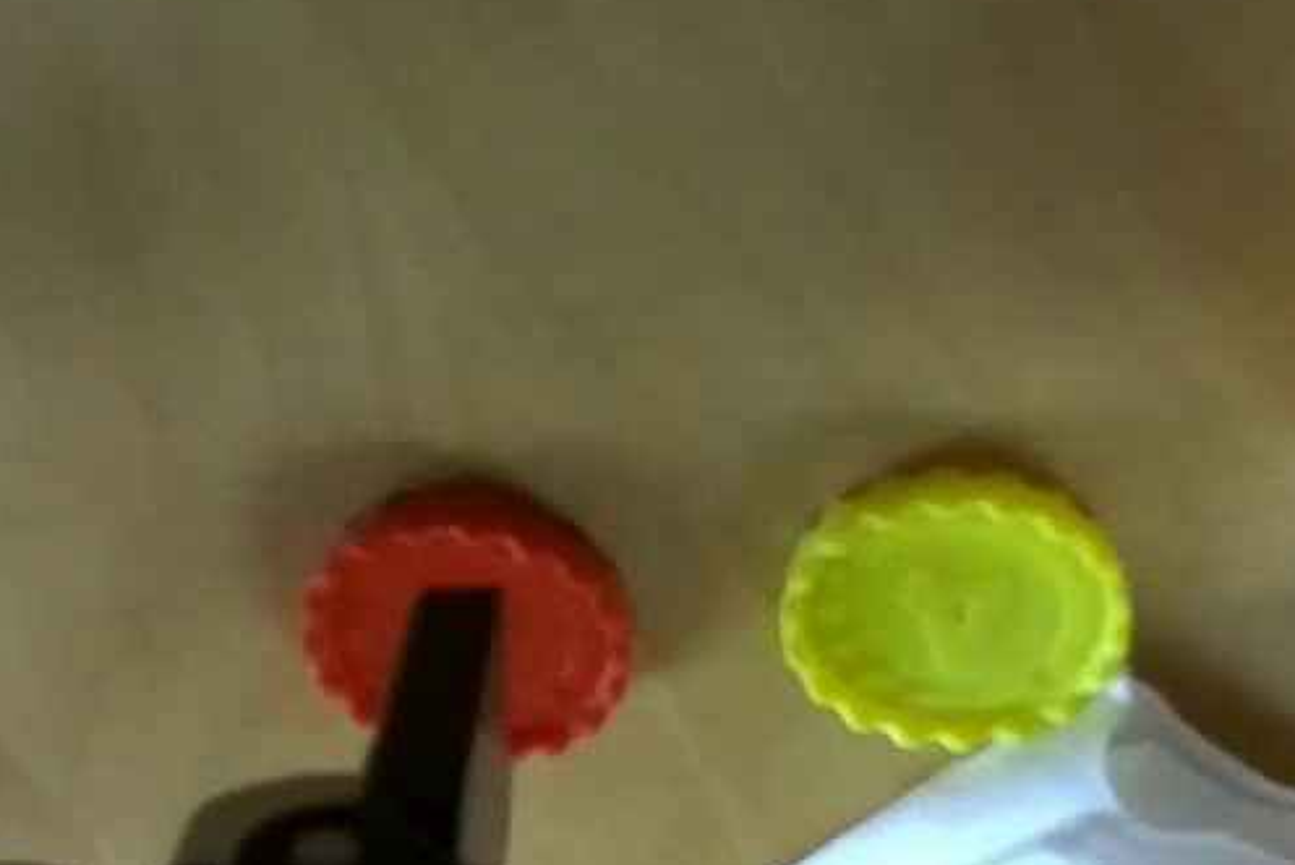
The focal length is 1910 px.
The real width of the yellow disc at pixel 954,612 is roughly 32 mm.
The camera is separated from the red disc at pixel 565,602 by 182 mm.
